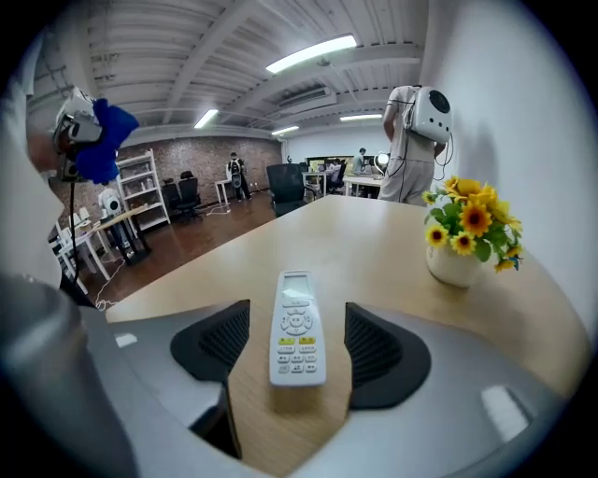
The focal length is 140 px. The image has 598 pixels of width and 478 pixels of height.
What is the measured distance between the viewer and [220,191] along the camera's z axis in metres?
4.441

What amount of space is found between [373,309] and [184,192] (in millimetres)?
4186

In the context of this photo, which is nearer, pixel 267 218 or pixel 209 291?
pixel 209 291

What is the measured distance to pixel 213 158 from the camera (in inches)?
152.58

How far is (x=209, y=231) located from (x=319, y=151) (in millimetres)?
4686

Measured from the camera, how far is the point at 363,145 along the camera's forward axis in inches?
157.35

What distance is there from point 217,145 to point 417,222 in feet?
18.073

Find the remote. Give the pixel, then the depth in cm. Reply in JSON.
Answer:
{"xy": [297, 328], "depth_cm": 14.0}

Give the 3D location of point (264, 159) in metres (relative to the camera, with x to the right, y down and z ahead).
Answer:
(-1.460, -3.300, 5.464)

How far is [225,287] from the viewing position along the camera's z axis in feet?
0.685

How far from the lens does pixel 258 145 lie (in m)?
5.016

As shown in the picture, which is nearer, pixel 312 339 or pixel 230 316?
pixel 230 316

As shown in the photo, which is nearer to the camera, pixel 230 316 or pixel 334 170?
pixel 230 316

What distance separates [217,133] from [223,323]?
5451 millimetres

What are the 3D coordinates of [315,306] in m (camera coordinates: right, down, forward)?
(0.020, 0.088, 0.166)

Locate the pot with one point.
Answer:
(453, 267)

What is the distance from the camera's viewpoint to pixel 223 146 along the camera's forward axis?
13.109ft

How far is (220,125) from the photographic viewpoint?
135.21 inches

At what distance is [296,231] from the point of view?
38.6 cm
